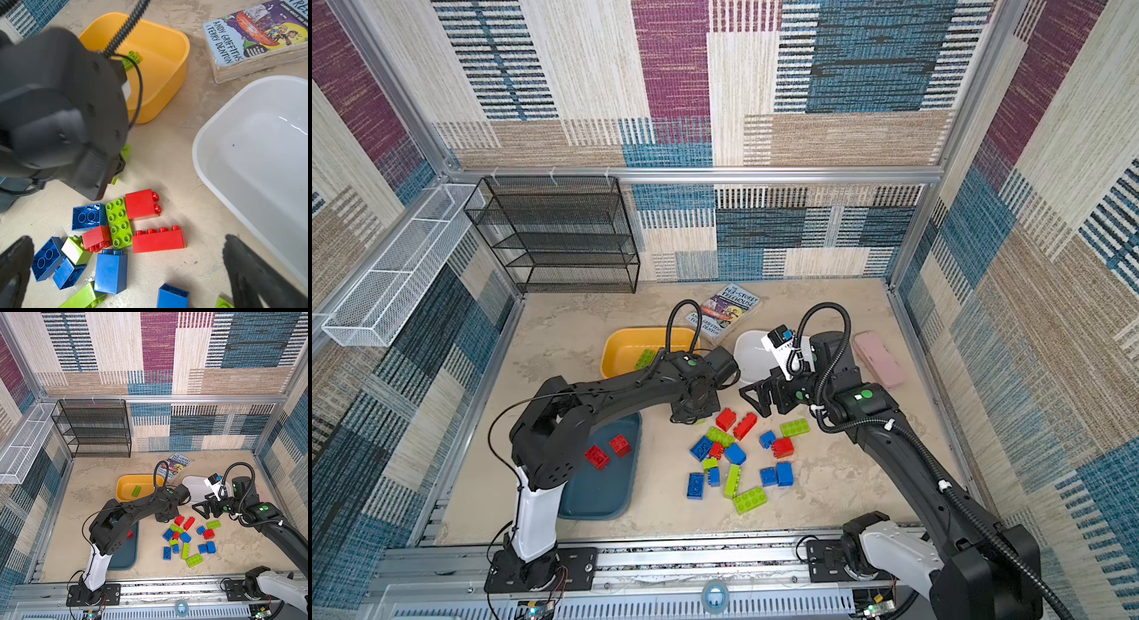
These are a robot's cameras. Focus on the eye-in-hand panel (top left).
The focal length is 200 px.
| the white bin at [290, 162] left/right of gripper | right |
